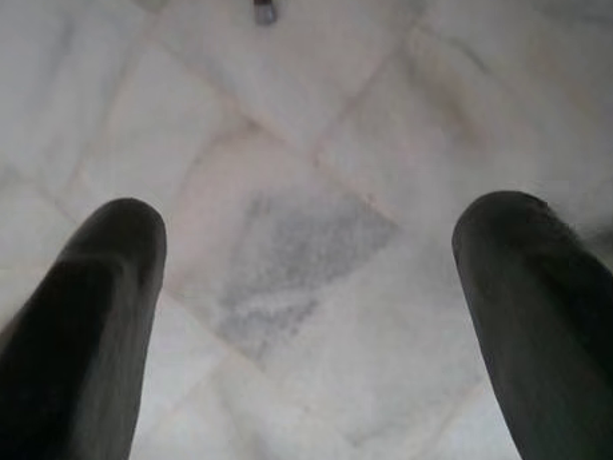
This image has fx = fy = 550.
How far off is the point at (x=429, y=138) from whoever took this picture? about 0.613 meters
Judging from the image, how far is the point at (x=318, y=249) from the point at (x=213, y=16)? about 0.303 meters
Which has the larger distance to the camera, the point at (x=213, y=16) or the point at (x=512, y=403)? the point at (x=213, y=16)
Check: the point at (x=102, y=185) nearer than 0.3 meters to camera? no
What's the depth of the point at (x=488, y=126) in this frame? about 0.604 meters
